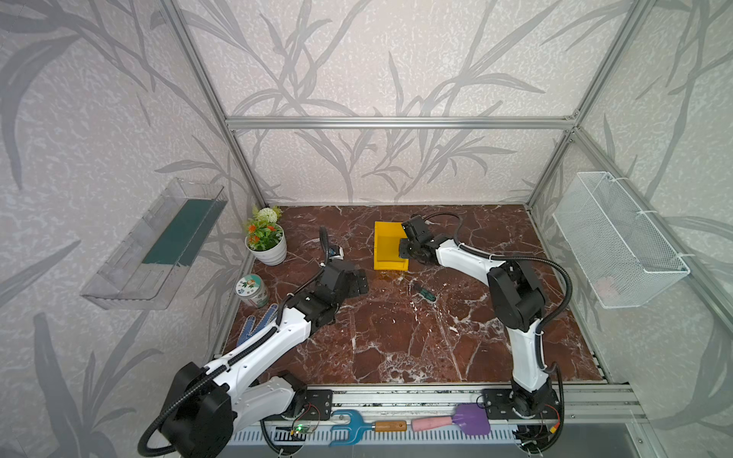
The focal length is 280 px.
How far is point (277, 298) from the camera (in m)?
0.957
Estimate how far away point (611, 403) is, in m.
0.767
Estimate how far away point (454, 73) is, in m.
0.867
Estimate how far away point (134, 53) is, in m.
0.641
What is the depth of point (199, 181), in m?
0.869
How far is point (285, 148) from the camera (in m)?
1.059
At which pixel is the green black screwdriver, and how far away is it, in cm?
(428, 294), 94.3 cm
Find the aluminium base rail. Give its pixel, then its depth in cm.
(361, 410), 74.9 cm
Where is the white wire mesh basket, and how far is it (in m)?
(637, 269), 0.616 m
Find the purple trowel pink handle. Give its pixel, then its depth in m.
(472, 419), 0.728 m
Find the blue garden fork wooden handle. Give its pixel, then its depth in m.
(357, 427), 0.702 m
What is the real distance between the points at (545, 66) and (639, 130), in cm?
31.6
